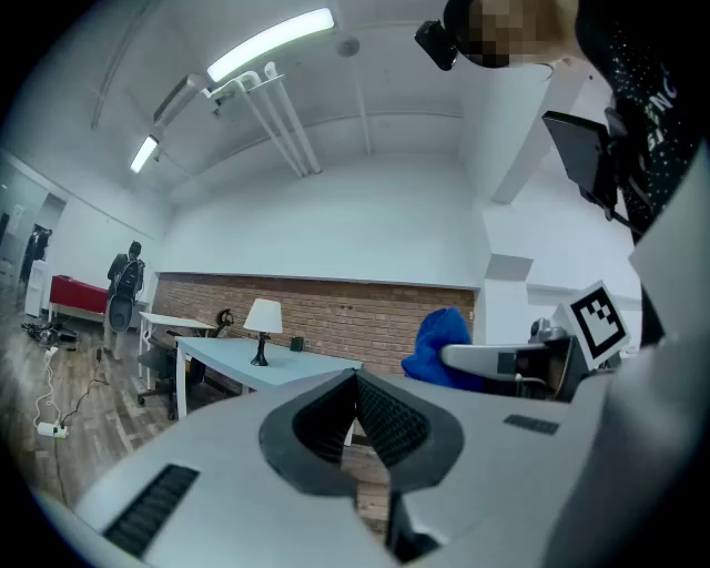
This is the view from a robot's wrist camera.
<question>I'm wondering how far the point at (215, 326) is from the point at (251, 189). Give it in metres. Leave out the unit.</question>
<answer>2.07</answer>
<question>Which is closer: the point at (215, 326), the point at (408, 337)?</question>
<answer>point at (408, 337)</answer>
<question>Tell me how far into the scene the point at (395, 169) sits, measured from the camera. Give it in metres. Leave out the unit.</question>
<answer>1.66</answer>
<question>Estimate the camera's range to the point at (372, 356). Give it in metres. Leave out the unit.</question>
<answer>1.36</answer>
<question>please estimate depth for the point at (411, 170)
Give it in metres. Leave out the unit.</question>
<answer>1.62</answer>
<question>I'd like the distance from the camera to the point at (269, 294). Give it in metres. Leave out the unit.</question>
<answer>1.73</answer>
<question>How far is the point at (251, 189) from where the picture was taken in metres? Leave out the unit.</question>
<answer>2.14</answer>
